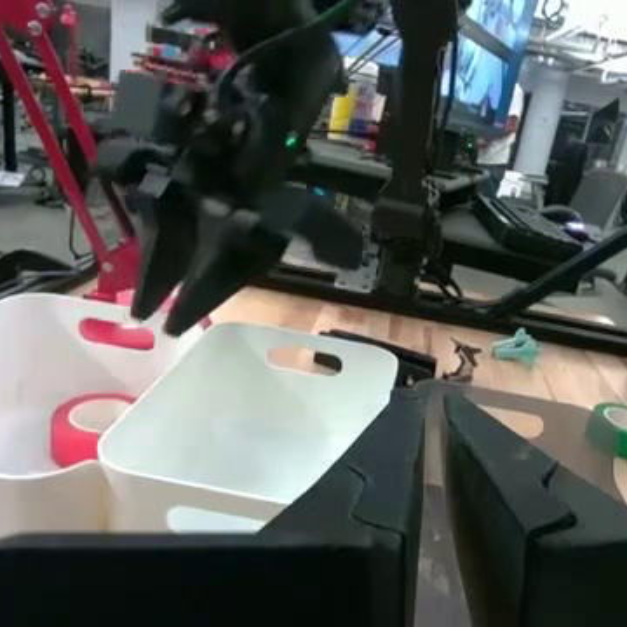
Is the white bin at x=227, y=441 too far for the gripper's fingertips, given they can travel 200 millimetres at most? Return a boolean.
True
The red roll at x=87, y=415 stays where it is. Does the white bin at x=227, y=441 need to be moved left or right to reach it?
Left
